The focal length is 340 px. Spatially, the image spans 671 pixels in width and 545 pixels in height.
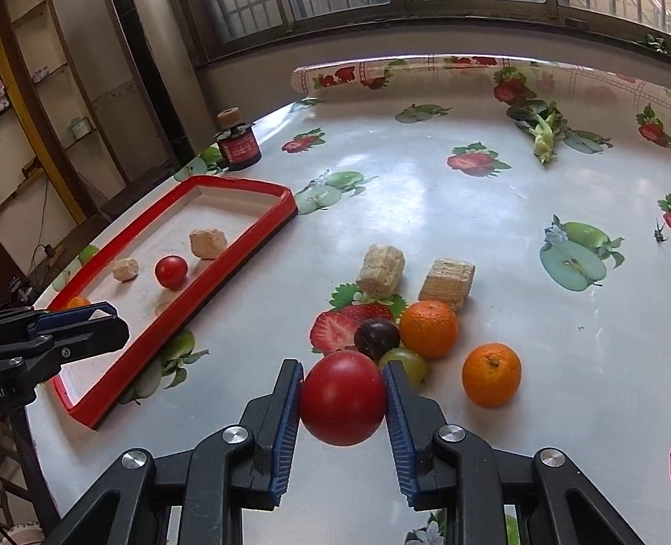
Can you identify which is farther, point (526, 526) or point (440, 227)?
point (440, 227)

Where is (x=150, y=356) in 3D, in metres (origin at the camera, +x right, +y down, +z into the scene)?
(-0.153, 0.068, 0.247)

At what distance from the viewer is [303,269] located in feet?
0.96

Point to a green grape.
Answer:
(409, 363)

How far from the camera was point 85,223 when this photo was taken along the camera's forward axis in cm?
172.4

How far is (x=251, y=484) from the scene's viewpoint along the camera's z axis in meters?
0.07

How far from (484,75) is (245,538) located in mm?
657

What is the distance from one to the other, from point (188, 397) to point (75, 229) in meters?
2.19

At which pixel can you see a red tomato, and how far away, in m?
(342, 398), 0.101 m

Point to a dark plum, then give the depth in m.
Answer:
(377, 337), 0.203 m

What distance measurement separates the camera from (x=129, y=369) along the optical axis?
0.23 metres

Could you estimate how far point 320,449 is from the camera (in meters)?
0.18

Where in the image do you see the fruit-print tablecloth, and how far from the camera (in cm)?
(498,211), 29.2 cm

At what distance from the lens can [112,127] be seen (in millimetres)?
1715

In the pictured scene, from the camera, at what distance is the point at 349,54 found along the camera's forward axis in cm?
133.3

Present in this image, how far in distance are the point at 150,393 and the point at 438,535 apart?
0.23 meters

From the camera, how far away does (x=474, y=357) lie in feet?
0.56

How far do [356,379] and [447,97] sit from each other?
582 mm

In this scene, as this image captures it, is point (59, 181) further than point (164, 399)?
Yes

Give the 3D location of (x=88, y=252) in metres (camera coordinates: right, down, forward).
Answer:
(-0.362, -0.032, 0.405)
